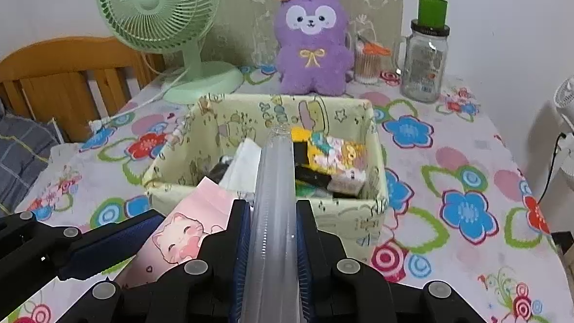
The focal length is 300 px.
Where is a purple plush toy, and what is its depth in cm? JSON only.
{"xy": [310, 40], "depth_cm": 49.8}
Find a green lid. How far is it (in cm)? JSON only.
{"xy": [433, 12], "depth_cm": 40.9}
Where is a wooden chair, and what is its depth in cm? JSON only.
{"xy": [63, 79], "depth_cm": 77.0}
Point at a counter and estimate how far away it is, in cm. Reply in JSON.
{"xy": [456, 252], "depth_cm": 24.5}
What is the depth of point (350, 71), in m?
0.576
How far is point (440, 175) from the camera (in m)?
0.340
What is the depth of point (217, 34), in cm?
64.9
